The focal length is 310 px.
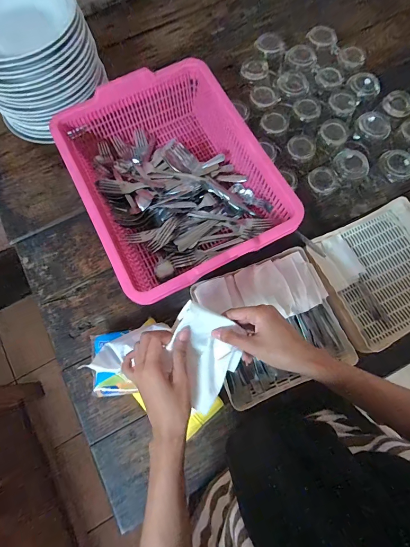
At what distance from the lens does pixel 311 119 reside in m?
0.59

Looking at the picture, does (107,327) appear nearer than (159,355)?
No

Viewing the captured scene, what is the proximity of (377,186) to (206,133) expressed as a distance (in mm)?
367

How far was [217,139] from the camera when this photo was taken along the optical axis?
62.9cm

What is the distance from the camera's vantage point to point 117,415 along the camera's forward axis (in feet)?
1.75

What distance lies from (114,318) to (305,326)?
343 mm

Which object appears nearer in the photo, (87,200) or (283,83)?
(87,200)

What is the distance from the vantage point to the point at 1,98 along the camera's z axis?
22.88 inches

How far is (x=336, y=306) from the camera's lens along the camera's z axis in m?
0.53

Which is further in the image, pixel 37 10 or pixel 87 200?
pixel 37 10

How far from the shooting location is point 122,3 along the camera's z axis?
860mm

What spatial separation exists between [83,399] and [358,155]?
0.65m

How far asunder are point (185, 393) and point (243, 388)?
195mm

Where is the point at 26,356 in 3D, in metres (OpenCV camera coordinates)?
(-0.740, 0.346, 1.293)

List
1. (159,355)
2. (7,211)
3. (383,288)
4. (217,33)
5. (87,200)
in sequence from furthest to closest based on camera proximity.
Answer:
(217,33) → (7,211) → (383,288) → (87,200) → (159,355)

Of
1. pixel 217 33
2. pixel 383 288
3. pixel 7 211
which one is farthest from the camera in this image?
pixel 217 33

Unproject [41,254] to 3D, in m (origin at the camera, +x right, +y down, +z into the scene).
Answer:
(-0.324, -0.037, 0.618)

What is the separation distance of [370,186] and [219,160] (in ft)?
1.03

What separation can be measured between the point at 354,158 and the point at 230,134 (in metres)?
0.23

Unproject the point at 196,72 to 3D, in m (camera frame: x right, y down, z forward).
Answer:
(-0.016, -0.377, 0.585)

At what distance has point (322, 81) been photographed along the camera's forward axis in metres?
0.61

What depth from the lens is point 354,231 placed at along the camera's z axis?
23.50 inches

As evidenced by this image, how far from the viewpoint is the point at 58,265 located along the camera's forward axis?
61.3 cm
